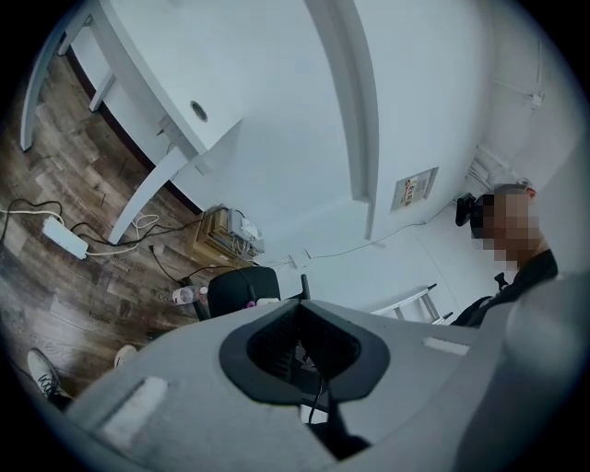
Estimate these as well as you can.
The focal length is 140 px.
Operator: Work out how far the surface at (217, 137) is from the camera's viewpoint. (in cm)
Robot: 30 centimetres
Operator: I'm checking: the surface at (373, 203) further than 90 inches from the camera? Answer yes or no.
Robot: no
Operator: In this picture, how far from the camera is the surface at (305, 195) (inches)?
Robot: 44 inches
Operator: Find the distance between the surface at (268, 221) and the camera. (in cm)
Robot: 123 centimetres
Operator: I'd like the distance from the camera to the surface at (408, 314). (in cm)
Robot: 111 centimetres
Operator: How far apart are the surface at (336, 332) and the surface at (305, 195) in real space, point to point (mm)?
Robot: 1100 millimetres
